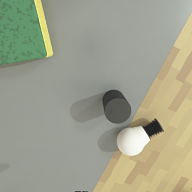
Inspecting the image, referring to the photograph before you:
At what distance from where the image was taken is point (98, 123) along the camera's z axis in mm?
197

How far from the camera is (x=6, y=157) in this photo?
0.205 meters

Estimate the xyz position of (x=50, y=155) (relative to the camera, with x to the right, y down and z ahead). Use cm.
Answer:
(-5.3, 7.0, 20.6)

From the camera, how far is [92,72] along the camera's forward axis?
182mm

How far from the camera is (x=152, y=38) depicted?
0.175 metres

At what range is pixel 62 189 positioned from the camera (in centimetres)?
21.8

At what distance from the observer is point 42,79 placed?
18.3 centimetres

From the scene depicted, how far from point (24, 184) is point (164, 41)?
22.9cm

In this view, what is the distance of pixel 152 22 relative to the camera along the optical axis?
17.1 centimetres

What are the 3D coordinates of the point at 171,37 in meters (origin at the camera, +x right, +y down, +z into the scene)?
(0.075, -0.058, 0.175)

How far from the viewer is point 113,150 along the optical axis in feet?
0.676

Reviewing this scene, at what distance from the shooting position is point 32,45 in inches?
5.71

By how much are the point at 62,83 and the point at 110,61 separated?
0.054 meters

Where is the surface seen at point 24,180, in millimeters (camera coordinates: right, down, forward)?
(-87, 103, 213)
